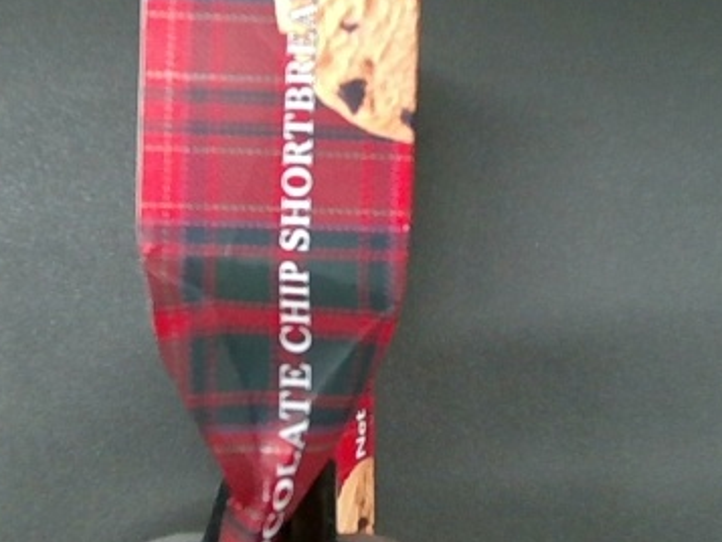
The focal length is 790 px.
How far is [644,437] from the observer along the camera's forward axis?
202mm

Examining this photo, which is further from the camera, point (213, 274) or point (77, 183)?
point (77, 183)

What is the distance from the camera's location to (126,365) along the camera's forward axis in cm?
18.8

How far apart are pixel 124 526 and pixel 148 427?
0.024 meters

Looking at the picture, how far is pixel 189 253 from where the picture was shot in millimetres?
107

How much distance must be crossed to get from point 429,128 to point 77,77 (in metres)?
0.087

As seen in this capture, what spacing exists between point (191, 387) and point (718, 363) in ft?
0.498

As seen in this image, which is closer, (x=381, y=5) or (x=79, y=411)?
(x=381, y=5)

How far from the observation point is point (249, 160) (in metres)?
0.107

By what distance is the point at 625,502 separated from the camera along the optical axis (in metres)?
0.202

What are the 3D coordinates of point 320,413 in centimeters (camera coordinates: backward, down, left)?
(-10.8, 1.9, 0.6)

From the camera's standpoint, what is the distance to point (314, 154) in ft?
0.355

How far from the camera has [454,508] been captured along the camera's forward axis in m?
0.195

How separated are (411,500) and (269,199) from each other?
0.111 metres

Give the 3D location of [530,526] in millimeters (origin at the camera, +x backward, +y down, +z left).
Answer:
(-198, 63, -42)

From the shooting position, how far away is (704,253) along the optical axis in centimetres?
20.5

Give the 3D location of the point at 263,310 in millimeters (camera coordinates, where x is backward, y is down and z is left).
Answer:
(-107, 5, 13)

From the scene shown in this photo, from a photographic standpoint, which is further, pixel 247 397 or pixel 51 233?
pixel 51 233

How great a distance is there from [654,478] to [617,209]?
0.225 ft

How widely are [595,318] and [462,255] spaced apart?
0.124ft

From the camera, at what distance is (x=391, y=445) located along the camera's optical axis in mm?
193
